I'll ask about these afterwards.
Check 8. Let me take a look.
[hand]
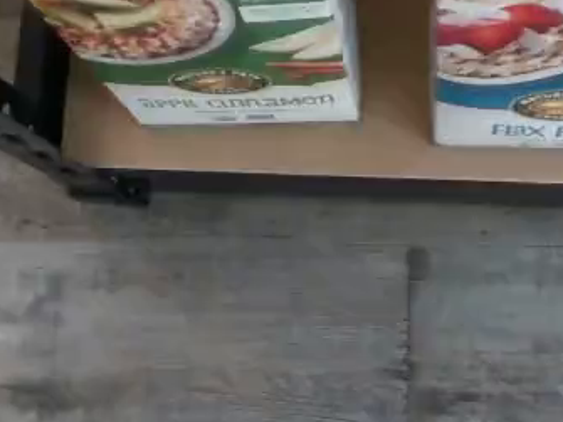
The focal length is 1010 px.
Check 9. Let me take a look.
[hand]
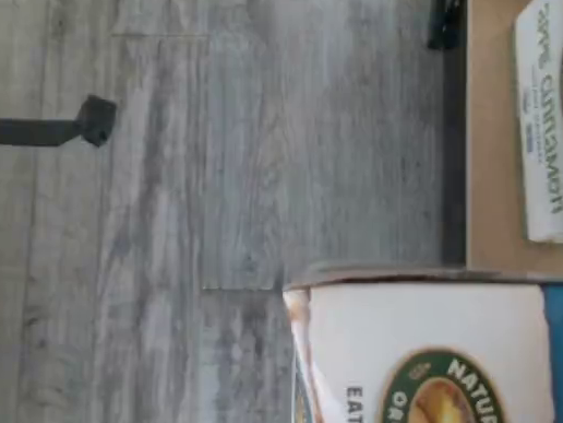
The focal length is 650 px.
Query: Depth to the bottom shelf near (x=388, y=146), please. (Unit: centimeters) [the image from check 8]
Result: approx. 56.6 cm
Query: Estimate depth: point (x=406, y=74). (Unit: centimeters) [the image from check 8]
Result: approx. 57.1 cm
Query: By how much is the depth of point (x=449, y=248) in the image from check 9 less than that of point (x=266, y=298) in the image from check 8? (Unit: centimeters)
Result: 22.4 cm
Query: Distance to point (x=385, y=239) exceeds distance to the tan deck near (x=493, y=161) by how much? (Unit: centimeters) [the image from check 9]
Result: approx. 7.4 cm
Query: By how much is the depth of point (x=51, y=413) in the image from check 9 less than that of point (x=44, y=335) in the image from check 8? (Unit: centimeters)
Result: 22.9 cm
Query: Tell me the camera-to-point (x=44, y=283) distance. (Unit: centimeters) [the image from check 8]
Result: approx. 66.8 cm
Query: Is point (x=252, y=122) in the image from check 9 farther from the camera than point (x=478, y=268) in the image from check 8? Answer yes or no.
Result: no
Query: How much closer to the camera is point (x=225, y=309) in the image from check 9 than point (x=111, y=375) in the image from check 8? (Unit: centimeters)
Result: 21.3 cm
